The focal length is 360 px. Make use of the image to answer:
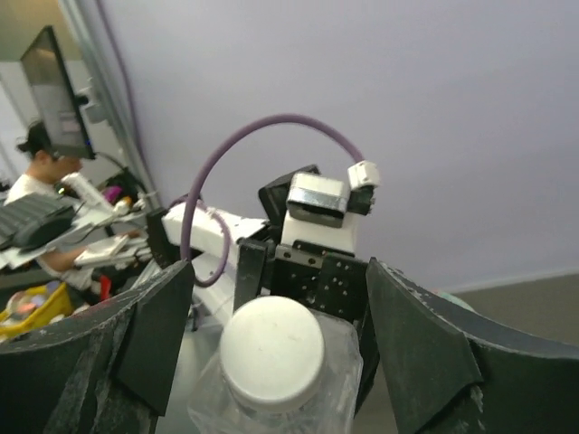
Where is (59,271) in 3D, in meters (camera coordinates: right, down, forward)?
(-0.981, 0.221, 1.496)

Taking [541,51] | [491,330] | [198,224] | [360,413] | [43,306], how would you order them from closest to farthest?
[491,330] → [198,224] → [360,413] → [541,51] → [43,306]

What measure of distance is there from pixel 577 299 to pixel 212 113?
82.3 centimetres

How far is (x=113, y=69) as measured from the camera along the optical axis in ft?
2.260

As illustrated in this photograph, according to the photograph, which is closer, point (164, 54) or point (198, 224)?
point (198, 224)

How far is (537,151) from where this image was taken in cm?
72.2

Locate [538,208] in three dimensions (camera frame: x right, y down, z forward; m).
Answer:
(0.551, -0.026, 0.774)

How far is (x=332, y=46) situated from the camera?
65.6 centimetres

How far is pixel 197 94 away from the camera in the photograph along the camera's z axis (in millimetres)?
702

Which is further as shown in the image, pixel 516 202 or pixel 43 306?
pixel 43 306

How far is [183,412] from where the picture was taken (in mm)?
678

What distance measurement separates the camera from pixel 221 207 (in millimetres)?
807

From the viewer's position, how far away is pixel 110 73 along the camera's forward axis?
0.694m

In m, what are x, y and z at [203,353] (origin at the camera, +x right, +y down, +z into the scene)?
(-0.199, 0.308, 0.817)

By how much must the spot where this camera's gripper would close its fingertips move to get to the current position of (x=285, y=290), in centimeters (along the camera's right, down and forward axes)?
(0.1, 3.7, 13.8)

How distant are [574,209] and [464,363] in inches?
36.24

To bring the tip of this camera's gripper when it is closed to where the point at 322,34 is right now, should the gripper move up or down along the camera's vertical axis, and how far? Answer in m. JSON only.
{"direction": "up", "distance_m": 0.361}

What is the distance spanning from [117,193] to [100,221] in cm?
273.0

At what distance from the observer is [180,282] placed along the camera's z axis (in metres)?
0.130

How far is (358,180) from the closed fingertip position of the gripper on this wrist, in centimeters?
11.8

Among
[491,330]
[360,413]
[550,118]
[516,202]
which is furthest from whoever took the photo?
[516,202]

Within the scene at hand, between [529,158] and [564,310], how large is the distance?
12.22 inches

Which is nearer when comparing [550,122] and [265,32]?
[265,32]

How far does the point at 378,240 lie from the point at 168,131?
521 mm

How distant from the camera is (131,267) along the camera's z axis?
1368 millimetres

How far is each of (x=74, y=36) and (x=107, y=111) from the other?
0.462 feet

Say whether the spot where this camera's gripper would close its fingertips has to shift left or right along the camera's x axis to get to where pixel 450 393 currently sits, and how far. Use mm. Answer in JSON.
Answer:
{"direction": "right", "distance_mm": 39}
